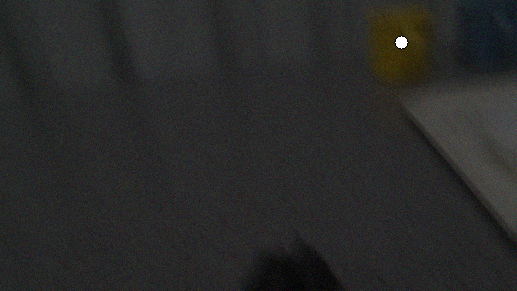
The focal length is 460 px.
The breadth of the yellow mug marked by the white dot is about 6.8 cm.
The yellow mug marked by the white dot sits 52.0 cm from the camera.
